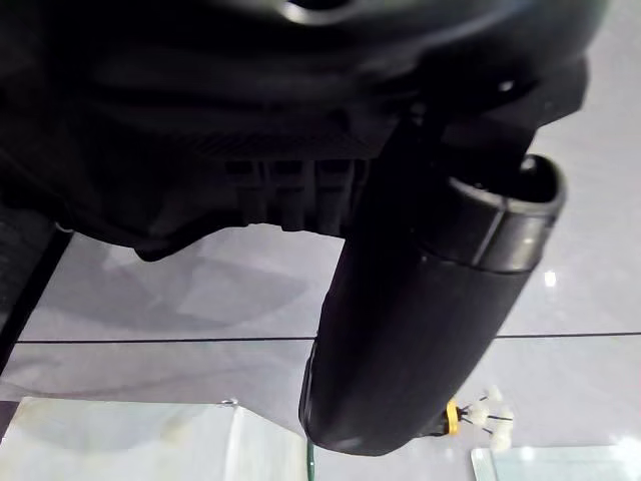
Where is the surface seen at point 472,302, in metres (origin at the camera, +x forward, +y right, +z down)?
(0.050, 0.023, 0.008)

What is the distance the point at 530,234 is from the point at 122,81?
0.080 m

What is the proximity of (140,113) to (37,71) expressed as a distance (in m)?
0.060

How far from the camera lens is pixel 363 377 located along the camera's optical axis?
0.068m

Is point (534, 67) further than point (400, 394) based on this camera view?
No

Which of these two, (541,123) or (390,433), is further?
(390,433)

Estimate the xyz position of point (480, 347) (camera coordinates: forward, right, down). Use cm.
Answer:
(5.9, 2.8, 1.8)

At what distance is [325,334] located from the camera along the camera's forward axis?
7.1cm

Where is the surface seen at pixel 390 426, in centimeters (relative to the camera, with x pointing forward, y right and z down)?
(8.1, 1.5, 4.6)

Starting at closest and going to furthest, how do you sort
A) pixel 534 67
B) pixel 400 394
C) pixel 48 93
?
pixel 534 67 → pixel 400 394 → pixel 48 93

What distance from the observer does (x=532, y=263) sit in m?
0.048

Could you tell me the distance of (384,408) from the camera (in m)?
0.074

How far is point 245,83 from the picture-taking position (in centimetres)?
5.6

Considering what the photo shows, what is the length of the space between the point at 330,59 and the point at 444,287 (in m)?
0.043

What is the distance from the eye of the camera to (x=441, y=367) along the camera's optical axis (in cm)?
6.1

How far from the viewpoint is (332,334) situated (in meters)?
0.068

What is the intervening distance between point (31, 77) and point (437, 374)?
0.146m

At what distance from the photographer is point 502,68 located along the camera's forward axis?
4.5cm

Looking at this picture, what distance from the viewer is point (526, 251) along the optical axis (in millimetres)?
46

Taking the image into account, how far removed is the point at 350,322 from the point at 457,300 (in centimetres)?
2.2

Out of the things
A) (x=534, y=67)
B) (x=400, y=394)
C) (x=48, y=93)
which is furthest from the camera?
(x=48, y=93)

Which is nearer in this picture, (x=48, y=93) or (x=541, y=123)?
(x=541, y=123)
